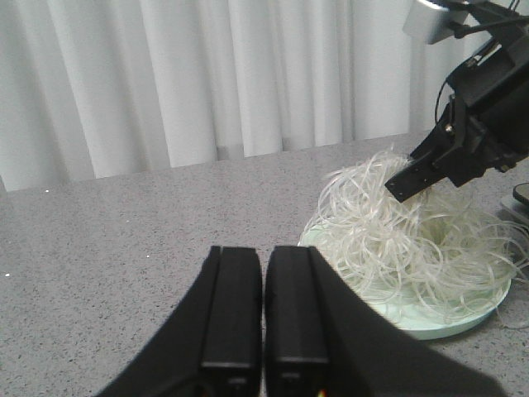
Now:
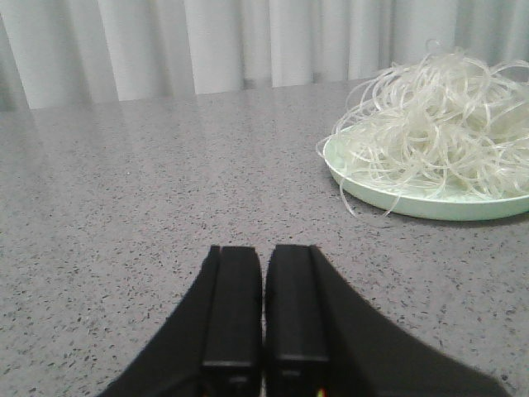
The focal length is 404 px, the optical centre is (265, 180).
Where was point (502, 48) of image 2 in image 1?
hidden
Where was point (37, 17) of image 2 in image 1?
[12, 106]
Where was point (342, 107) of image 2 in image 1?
[309, 182]
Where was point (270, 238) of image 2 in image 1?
hidden
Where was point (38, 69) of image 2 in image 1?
[15, 154]
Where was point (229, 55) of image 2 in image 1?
[201, 128]
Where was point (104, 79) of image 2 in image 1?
[81, 157]
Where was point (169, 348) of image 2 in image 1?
on the gripper
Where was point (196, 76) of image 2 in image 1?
[170, 150]
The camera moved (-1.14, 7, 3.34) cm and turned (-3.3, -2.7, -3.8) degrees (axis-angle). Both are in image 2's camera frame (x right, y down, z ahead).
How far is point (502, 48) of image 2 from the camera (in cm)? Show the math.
Match in image 1: hidden, so can't triangulate
Estimated depth ≈ 68.9 cm
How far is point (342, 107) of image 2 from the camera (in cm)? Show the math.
Match in image 1: (309, 182)
Lens distortion: small
Without the rotation = (309, 182) rotated by (3.3, 2.7, 3.8) degrees = (329, 162)
Disparity in y = 162 − 107 = 55 px
Pixels from centre = 162 − 180 = -18 px
Depth = (focal length × move down − pixels from centre × move ahead) ÷ disparity = (404 × 7 − (-18) × 3.34) ÷ 55 = (2828 − (-60.12)) ÷ 55 = 2888.12 ÷ 55 = 52.5 cm
